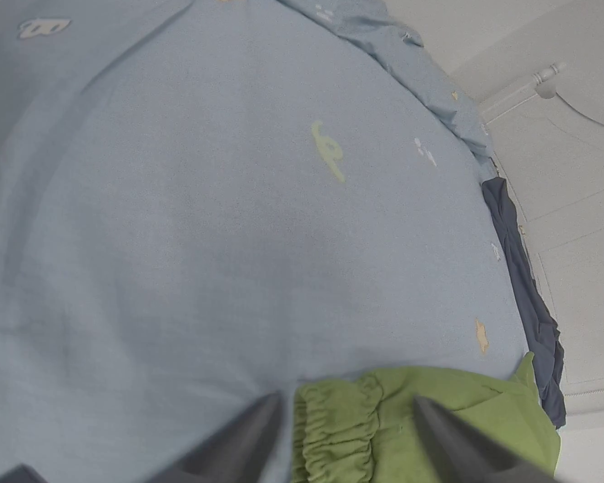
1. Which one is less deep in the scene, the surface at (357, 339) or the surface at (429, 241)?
The surface at (357, 339)
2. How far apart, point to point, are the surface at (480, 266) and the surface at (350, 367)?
25.7 cm
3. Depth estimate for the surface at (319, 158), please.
14.9 cm
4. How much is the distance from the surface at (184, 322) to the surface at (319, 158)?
11.9 cm
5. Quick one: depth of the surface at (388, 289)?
13.2 cm
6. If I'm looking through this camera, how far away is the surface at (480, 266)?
24.8 cm
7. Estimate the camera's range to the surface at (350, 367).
9.7 cm
